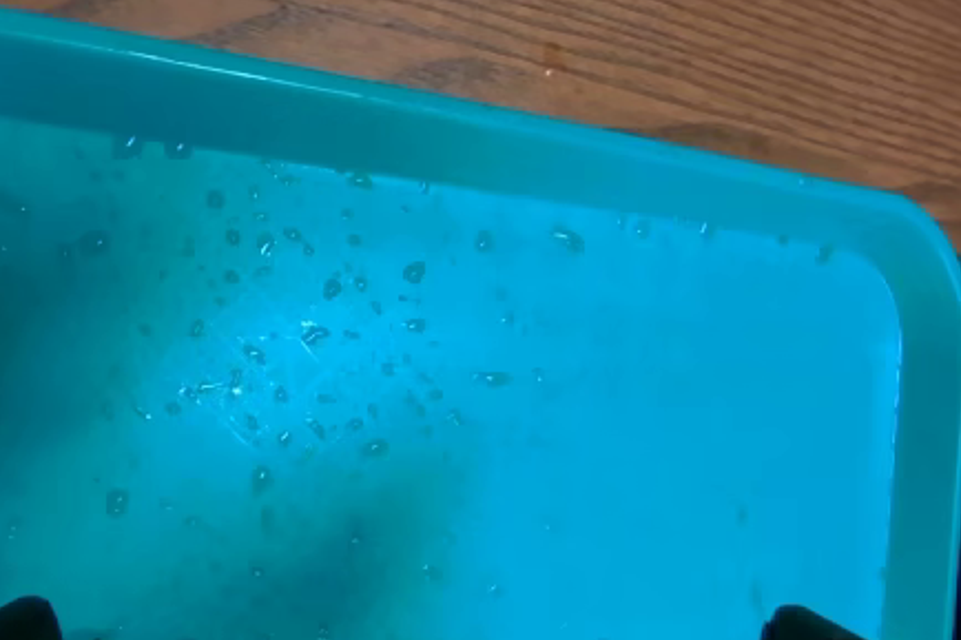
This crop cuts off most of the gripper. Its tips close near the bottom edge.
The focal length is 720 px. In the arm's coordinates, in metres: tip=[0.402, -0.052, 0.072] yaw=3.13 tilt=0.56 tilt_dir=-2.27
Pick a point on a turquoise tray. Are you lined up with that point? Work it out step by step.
Turquoise tray: pixel (419, 390)
Where the gripper would land: (282, 517)
Offset right in the picture ≈ 0.034 m
Offset up in the picture ≈ 0.028 m
Picture right, in the arm's axes = (cos(yaw), sin(yaw)) = (cos(3.13), sin(3.13)) = (-1.000, 0.012)
Picture up, in the arm's axes = (-sin(yaw), cos(yaw)) = (-0.012, -1.000)
Move = offset right × picture right + offset up × picture up = 0.034 × (-1.000, 0.012) + 0.028 × (-0.012, -1.000) = (-0.034, -0.028) m
Target = tip + move = (0.402, -0.052) + (-0.034, -0.028) = (0.368, -0.080) m
Distance to move = √((-0.034)² + (-0.028)²) = 0.044 m
Lined up (within 0.02 m)? 0.044 ≥ 0.02, so no
